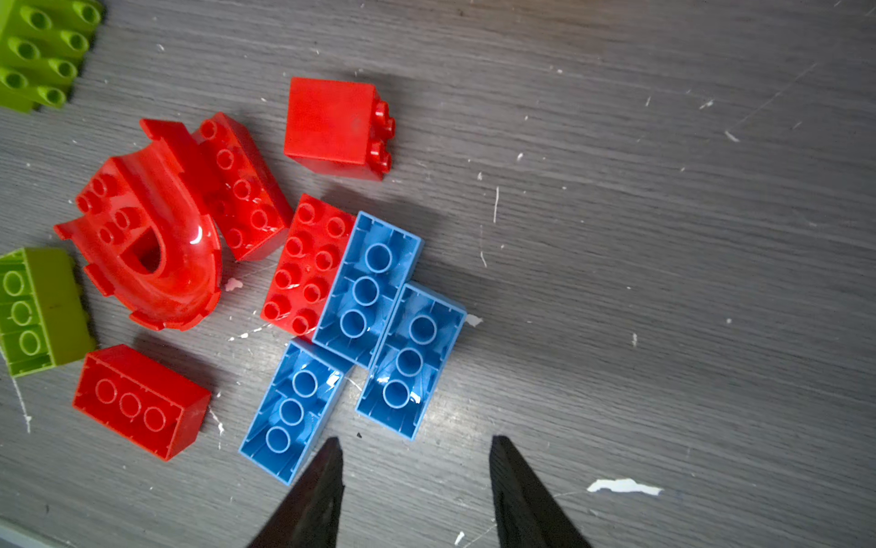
Can I get the width of the blue studded plastic brick at 427,320? In cm, please. Roughly 3.1 cm.
Give an estimate of the overall length of the blue studded plastic brick at 427,320. In cm, please. Roughly 6.3 cm.
How far into the scene is the blue studded plastic brick at 427,320, counting from the camera? In cm, please. Roughly 13.8 cm.
